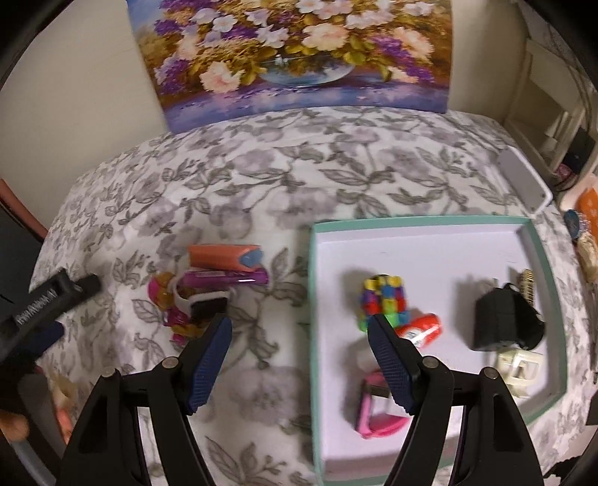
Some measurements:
**Question:** Which is at less depth: the orange case @ 222,257 or the red tube @ 421,331?
**Answer:** The red tube is nearer the lens.

**Question:** Which is at less depth: the colourful block toy @ 381,301 or the purple tube @ 228,279?
**Answer:** The colourful block toy is nearer the lens.

**Question:** Which is at less depth: point 299,285 or point 407,391?
**Answer:** Point 407,391 is nearer the lens.

